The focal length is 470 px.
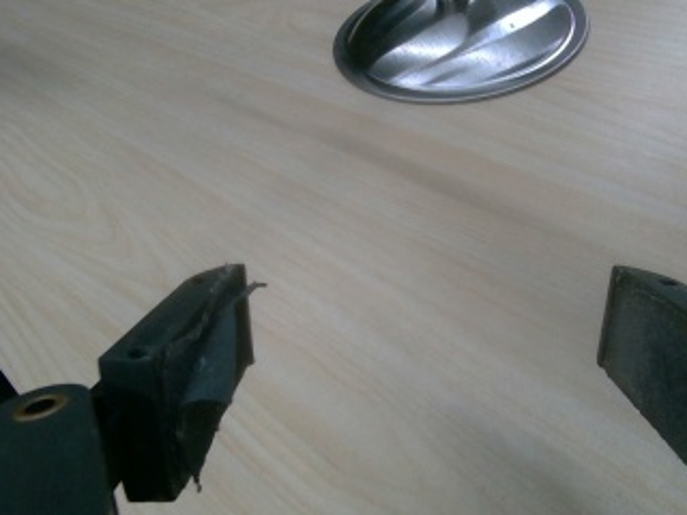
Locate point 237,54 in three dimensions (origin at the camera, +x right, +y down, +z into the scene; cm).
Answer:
(-6.8, -13.2, 30.8)

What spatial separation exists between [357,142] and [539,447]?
0.16 meters

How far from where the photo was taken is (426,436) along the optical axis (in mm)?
140

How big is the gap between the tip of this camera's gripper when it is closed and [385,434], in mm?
56

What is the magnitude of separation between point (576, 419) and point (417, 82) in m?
0.18

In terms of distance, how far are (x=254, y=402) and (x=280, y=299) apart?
0.04 meters

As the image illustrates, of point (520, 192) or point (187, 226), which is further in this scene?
point (187, 226)

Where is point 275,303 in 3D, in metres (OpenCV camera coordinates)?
(-0.026, 0.018, 0.183)

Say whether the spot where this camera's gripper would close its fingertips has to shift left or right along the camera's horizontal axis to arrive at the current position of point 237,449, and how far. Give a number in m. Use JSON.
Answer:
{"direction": "left", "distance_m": 0.052}

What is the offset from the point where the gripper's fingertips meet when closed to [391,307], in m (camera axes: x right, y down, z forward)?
(0.000, 0.010, 0.058)

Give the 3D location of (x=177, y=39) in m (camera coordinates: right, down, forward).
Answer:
(-0.116, -0.153, 0.336)

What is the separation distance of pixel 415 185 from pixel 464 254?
1.74 inches

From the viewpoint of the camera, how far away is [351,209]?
0.671 feet

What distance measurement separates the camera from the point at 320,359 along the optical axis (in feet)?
0.54

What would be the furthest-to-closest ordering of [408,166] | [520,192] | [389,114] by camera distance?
[389,114], [408,166], [520,192]

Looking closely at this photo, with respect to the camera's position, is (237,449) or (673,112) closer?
(237,449)

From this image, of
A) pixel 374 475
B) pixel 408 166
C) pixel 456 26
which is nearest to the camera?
pixel 374 475

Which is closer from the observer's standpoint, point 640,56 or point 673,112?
point 673,112

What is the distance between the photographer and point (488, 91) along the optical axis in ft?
0.76

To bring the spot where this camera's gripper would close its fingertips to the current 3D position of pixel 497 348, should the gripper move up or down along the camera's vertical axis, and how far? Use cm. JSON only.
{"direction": "down", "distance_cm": 2.2}

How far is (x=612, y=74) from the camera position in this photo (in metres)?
0.22

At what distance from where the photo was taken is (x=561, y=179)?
0.19 m

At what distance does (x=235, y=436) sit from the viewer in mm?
153

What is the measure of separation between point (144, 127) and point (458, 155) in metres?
0.18

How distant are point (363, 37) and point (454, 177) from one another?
0.13 meters

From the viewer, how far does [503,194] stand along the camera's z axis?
191mm

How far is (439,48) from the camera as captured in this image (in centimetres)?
25.9
